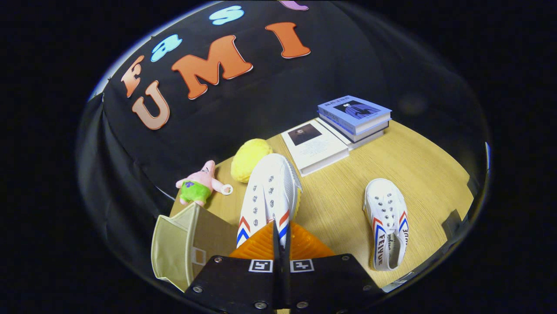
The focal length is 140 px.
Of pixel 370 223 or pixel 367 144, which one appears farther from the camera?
pixel 367 144

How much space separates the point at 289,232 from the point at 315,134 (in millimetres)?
437

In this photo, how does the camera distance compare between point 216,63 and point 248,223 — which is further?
point 216,63

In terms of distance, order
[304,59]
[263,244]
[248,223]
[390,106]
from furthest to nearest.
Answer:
[390,106] > [304,59] > [248,223] > [263,244]

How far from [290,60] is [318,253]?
77.1cm

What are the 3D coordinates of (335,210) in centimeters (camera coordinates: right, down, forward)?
(11.6, 12.1, 28.3)

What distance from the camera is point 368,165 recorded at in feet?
1.11

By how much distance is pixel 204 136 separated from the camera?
2.240 feet

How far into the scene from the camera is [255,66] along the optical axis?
0.51 m

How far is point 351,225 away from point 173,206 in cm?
80.0

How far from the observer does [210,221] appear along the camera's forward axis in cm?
22.9

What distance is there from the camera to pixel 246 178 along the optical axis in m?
0.41

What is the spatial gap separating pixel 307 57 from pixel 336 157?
23.25 inches

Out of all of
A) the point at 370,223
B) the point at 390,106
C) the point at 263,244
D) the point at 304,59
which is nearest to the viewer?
the point at 263,244

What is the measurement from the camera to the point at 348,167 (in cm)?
36.3

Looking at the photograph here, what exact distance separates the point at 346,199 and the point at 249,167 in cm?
27.6

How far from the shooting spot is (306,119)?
2.415 feet

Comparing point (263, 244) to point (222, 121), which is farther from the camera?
point (222, 121)

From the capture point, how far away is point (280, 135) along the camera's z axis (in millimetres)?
642

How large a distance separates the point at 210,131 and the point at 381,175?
77.0 centimetres

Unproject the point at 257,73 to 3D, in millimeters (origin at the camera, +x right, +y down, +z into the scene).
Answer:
(-116, -479, 538)

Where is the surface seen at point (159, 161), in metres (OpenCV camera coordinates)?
(-0.821, -0.013, 0.690)

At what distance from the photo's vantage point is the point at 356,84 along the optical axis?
2.046 feet
